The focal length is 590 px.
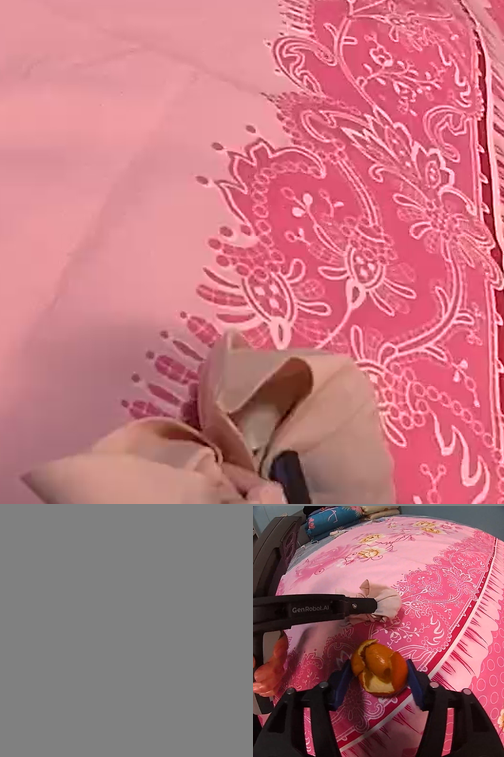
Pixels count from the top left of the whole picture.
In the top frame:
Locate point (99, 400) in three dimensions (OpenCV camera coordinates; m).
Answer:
(-0.036, 0.035, 0.132)

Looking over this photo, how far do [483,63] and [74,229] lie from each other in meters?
0.31

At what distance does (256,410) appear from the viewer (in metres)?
0.12

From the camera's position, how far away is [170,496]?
0.08 m

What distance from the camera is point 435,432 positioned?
0.574ft

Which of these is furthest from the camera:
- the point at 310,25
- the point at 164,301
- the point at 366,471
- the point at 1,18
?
the point at 310,25

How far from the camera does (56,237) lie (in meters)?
0.15

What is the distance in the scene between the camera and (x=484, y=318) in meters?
0.22

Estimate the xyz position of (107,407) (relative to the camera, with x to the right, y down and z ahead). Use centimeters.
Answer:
(-3.4, 3.6, 13.1)

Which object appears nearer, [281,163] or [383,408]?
[383,408]

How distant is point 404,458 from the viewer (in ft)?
0.53

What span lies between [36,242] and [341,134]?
0.14m

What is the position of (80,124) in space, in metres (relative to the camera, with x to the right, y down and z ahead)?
(-0.055, -0.042, 0.182)

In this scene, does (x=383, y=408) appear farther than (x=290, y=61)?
No

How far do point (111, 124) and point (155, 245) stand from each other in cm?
4.9

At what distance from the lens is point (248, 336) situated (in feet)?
0.53

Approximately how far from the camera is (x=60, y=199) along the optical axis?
161mm

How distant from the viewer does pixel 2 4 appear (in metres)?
0.20

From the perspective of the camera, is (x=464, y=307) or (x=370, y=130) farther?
(x=370, y=130)

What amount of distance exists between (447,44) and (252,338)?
270 mm

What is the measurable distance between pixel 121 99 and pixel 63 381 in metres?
0.11

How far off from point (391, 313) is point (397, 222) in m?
0.05

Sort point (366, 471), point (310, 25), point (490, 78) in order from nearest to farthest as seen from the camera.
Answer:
point (366, 471)
point (310, 25)
point (490, 78)
